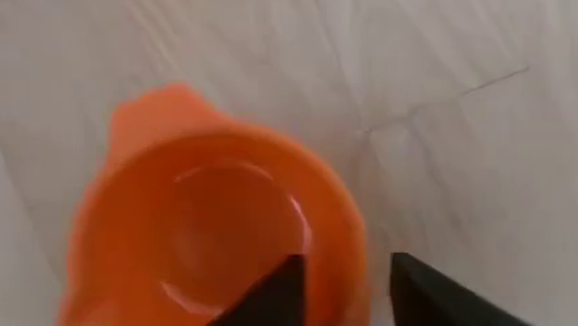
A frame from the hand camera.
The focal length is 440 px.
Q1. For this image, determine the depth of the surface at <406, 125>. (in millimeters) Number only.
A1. 118

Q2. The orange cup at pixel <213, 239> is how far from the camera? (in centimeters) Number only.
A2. 11.1

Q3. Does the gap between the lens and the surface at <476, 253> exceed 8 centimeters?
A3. yep

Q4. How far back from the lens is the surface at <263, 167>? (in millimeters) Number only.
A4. 109

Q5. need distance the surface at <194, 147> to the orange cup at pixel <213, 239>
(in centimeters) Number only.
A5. 2.4

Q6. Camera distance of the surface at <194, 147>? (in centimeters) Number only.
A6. 10.5

